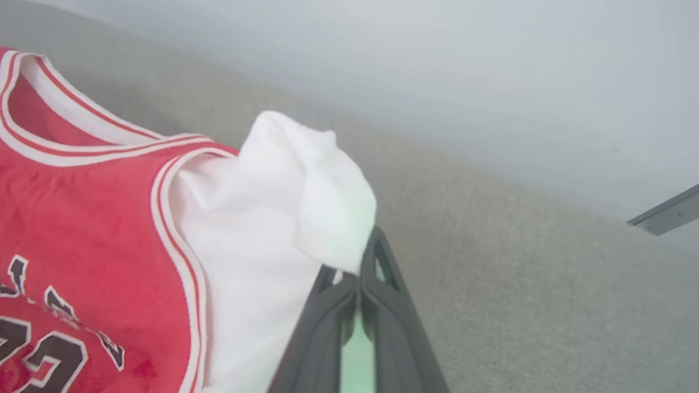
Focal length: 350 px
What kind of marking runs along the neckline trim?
Red and white stripes
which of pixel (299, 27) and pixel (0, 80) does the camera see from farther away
Pixel (299, 27)
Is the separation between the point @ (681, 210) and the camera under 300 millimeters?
No
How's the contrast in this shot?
The image looks hazy and washed out, with low contrast.
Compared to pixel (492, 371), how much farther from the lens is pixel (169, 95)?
Roughly 109 millimeters
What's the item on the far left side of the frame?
It's a red sleeveless basketball-style jersey.
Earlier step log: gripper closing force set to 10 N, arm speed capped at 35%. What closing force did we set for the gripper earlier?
10 N
